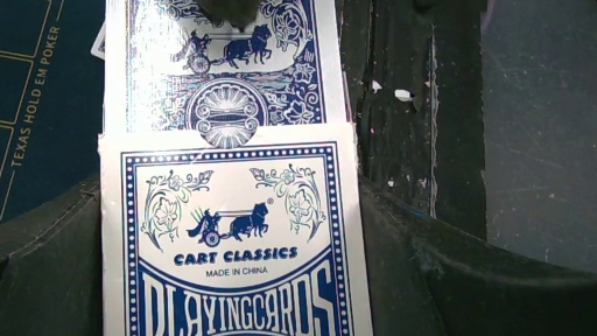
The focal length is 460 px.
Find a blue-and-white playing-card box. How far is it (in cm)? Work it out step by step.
Pixel: (238, 288)
Edges: (104, 265), (364, 259)
Apparent size = √((364 - 104)² + (265 - 259)²) = 260 px
Real size ≈ 6.2 cm
Depth = focal length · real size / apparent size = 460 · 6.2 / 260 = 11.0 cm
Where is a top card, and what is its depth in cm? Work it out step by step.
Pixel: (185, 70)
Edges: (106, 59), (338, 56)
Apparent size = √((338 - 106)² + (59 - 56)²) = 232 px
Real size ≈ 6.2 cm
Depth = focal length · real size / apparent size = 460 · 6.2 / 232 = 12.3 cm
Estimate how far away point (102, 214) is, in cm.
11.0
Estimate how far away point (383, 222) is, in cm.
9.8
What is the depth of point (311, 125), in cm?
11.8
